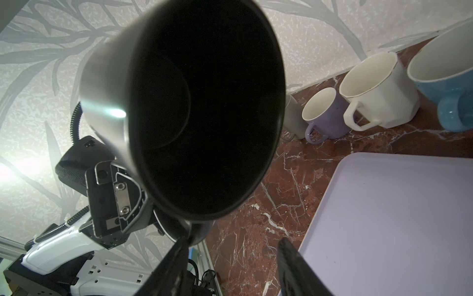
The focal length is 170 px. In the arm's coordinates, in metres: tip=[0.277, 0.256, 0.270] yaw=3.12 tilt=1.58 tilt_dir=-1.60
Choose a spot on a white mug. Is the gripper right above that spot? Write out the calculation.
White mug: at (378, 89)
Spot straight below the gripper: below the picture
Offset right in the picture ≈ 0.183 m
Offset up in the picture ≈ 0.203 m
Picture right, in the arm's axes = (cos(yaw), sin(yaw)) = (cos(3.12), sin(3.12)) = (-1.000, 0.022)
Picture up, in the arm's axes = (-sin(yaw), cos(yaw)) = (-0.022, -1.000)
Move = offset right * picture right + offset up * picture up = 0.183 * (-1.000, 0.022) + 0.203 * (-0.022, -1.000) = (-0.187, -0.199) m
New position = tip + move = (0.277, 0.256) + (-0.187, -0.199) = (0.090, 0.057) m
Distance to move = sqrt((-0.187)^2 + (-0.199)^2) = 0.273 m
Lined up (within 0.02 m)? 0.273 >= 0.02, so no
